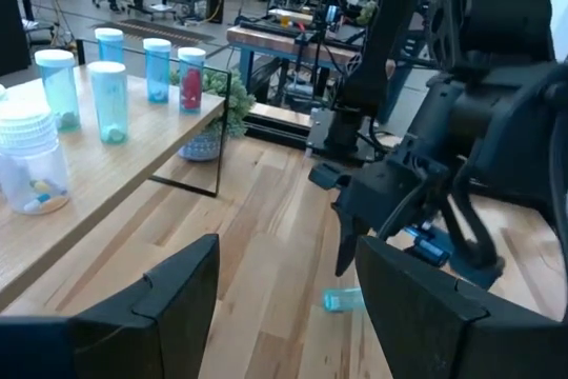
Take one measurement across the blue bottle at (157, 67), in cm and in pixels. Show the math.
True span ≈ 6.4 cm
Edge pixels: (157, 39), (157, 102)
Span in the image = 102 − 39 = 63 px
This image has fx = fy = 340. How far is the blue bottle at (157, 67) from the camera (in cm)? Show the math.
Distance from the camera = focal length × true span ÷ span in the image = 340 × 6.4 ÷ 63 = 34.5 cm
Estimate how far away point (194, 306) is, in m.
0.077
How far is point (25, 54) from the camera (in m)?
2.890
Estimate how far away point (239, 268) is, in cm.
38.8
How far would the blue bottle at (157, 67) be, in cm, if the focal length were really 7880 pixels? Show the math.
Distance from the camera = focal length × true span ÷ span in the image = 7880 × 6.4 ÷ 63 = 800.5 cm
